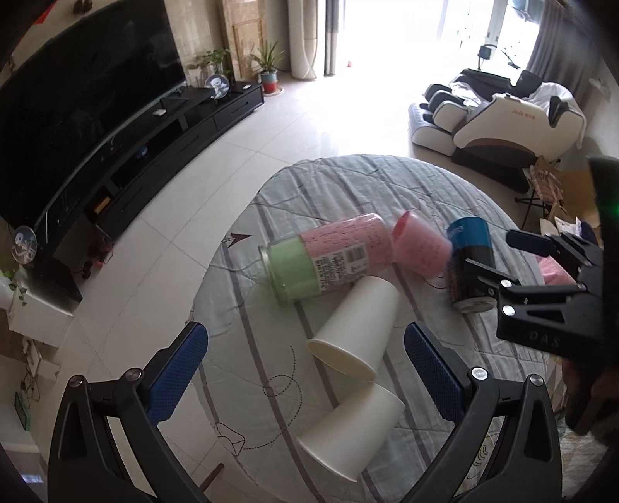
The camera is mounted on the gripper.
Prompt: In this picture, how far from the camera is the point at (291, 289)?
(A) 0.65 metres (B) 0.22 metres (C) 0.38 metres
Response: (B) 0.22 metres

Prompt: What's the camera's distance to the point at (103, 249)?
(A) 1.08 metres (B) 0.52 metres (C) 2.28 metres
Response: (A) 1.08 metres

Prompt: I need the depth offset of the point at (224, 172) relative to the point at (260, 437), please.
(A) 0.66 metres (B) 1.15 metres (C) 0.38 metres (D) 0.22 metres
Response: (B) 1.15 metres

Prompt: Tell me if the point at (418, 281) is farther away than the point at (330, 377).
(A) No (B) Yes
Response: (B) Yes

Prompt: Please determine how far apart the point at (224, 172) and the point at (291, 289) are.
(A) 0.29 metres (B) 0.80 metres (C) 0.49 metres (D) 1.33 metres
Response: (D) 1.33 metres

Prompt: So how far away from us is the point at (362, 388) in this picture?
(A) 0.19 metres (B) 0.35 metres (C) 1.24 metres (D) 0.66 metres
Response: (A) 0.19 metres

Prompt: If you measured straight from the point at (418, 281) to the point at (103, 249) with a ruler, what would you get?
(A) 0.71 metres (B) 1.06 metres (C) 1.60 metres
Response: (C) 1.60 metres

